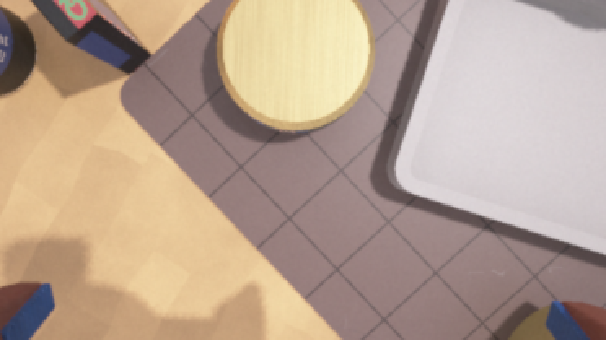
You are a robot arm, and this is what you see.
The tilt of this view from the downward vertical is 1 deg.
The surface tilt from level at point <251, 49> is 0 deg.
